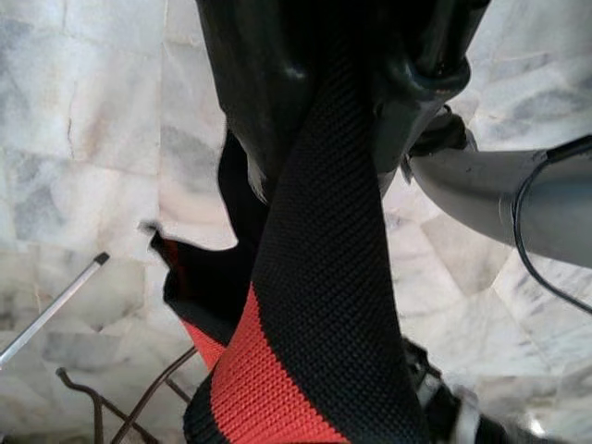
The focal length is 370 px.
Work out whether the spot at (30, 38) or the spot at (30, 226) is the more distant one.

spot at (30, 226)

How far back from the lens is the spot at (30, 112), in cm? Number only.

82.3

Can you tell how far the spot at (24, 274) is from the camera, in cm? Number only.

104.7

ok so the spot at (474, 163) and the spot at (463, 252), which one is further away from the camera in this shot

spot at (463, 252)

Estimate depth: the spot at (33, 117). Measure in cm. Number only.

83.0

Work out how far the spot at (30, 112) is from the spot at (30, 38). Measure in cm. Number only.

15.7

